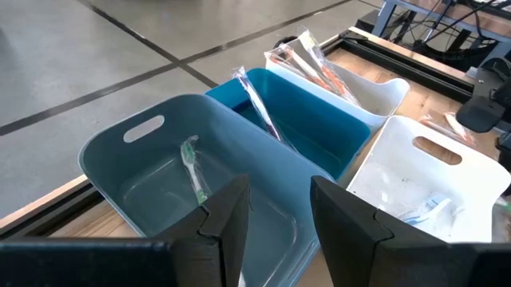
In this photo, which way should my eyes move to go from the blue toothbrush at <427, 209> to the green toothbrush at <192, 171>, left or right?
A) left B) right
A
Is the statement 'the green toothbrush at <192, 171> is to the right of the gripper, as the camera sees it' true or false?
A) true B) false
B
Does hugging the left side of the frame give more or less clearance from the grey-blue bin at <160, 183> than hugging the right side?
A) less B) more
A
